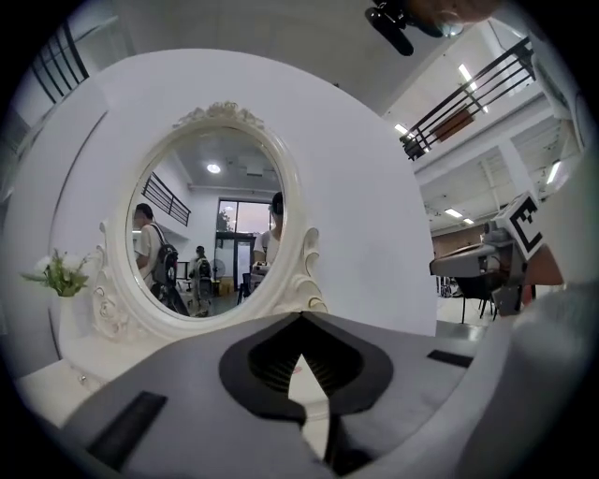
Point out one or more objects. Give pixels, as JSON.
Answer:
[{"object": "mirror", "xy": [211, 233]}]

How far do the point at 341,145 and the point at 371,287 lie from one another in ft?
1.903

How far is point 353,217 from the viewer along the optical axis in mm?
467

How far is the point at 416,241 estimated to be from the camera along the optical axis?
0.566m

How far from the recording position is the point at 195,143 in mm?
363

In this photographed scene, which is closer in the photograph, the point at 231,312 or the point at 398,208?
the point at 231,312

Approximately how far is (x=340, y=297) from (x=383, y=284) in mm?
190

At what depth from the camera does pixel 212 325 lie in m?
0.250

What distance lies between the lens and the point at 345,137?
0.554m

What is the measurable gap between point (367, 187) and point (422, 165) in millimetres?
2842

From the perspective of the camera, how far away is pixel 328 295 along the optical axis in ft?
1.260

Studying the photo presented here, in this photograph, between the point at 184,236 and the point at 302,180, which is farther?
the point at 302,180

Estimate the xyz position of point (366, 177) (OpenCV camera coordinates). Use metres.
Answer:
(0.278, -0.261, 0.534)

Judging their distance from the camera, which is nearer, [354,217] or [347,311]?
[347,311]

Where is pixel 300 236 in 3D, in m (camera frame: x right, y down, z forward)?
(0.002, -0.008, 0.343)

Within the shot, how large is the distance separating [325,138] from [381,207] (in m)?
0.366

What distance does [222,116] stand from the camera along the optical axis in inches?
13.40

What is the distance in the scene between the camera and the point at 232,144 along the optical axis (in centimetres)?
39.5
